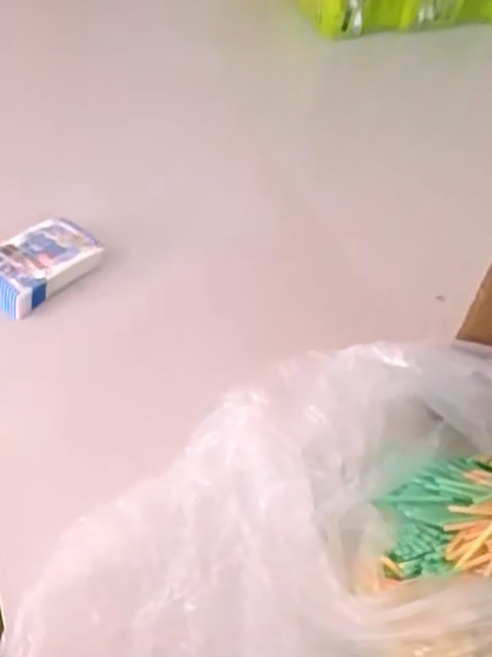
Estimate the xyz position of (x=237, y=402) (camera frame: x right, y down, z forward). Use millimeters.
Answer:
(-6, 51, 490)

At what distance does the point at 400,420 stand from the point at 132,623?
0.829 feet

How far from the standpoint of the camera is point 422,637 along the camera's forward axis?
0.405 metres

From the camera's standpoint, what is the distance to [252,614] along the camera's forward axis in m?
0.403

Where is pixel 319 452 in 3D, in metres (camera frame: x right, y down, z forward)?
(0.045, 0.081, 0.474)

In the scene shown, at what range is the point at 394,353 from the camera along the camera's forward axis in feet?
1.572

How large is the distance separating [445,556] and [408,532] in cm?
2.6

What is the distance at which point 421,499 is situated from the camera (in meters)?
0.506

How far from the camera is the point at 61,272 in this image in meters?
0.653

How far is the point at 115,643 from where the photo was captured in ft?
1.372

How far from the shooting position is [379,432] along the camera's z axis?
1.642 ft

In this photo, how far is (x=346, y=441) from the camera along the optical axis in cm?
48.3

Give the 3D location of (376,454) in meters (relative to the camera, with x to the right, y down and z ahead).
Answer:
(0.083, 0.085, 0.496)

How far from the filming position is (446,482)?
1.682 ft

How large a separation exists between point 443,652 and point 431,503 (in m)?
0.114
